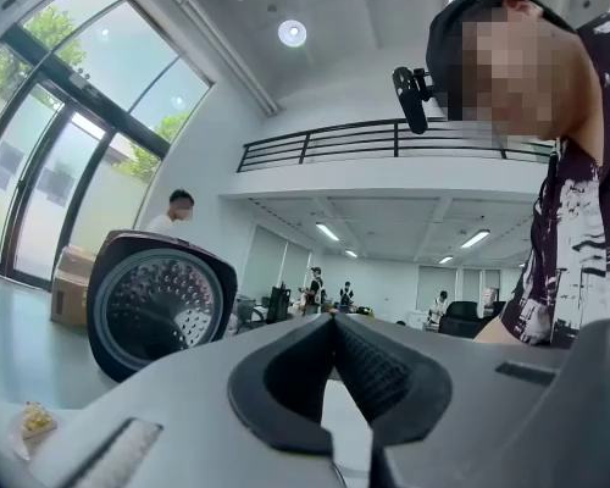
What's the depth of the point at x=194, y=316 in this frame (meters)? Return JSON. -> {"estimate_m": 0.329}
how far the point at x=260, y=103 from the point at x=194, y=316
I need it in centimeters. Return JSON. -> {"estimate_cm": 490.0}
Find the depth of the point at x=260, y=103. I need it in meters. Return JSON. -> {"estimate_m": 3.667}
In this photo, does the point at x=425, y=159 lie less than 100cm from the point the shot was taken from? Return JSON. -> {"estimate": false}
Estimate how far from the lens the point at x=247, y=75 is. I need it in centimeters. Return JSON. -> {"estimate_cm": 293.0}
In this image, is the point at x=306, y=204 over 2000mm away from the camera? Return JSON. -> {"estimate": true}
